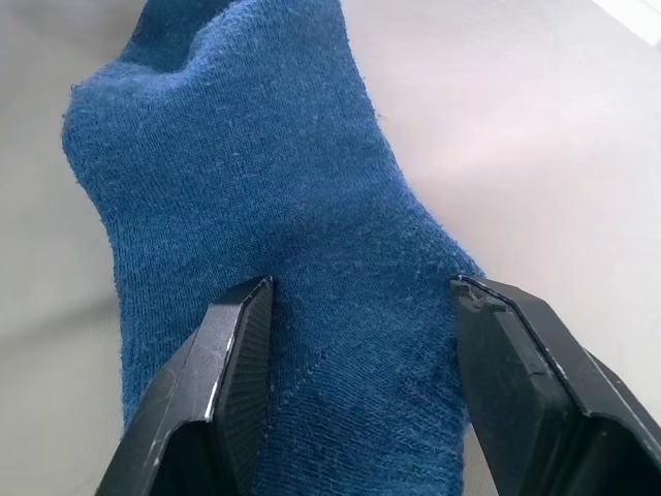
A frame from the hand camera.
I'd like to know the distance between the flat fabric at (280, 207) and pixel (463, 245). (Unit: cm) They're about 5.8 cm apart.
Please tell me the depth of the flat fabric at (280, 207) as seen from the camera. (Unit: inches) Maybe 4.1 in.
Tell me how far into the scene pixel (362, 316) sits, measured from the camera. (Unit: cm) Roughly 9.8 cm.
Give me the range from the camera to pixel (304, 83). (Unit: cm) It's roughly 11.4 cm from the lens.
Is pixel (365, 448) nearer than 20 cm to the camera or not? yes
